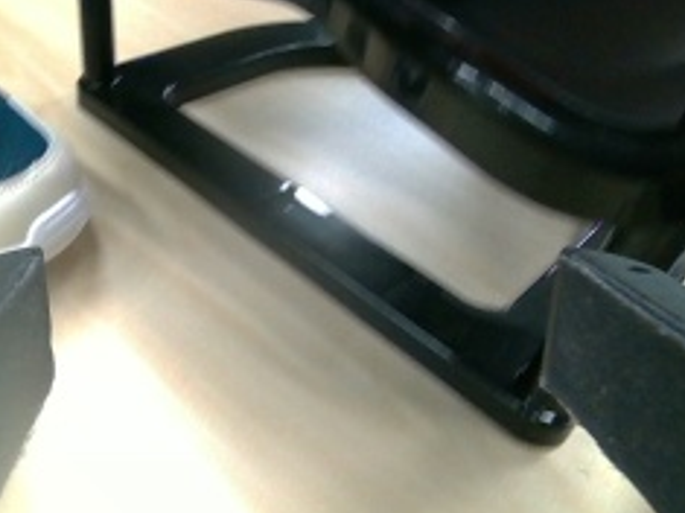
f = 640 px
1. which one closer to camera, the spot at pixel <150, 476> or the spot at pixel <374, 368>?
The spot at pixel <150, 476>.
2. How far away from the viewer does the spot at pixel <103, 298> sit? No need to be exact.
Approximately 218 mm.
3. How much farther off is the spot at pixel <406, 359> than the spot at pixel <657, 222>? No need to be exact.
Approximately 70 mm.
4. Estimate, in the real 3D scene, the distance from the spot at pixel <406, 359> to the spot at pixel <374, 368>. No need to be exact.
Approximately 13 mm.
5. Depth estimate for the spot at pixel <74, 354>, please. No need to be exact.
Approximately 197 mm.
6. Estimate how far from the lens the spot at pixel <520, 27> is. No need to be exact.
Approximately 177 mm.
